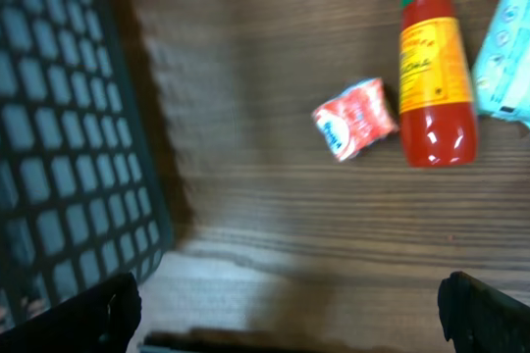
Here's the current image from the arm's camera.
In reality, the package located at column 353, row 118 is 6.3 cm wide.
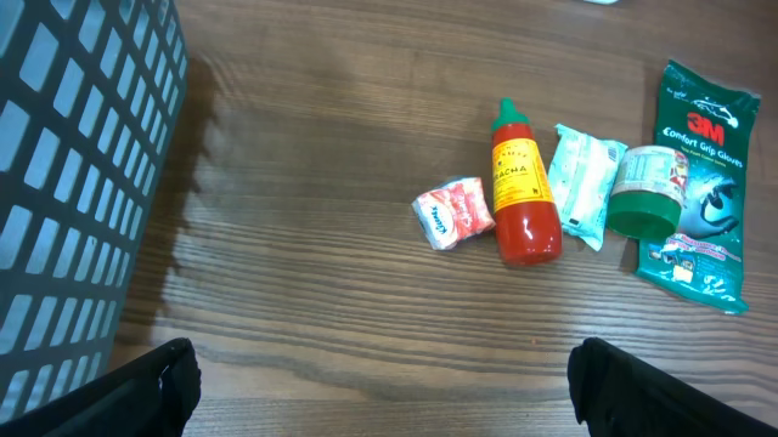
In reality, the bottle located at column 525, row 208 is 4.9 cm wide.
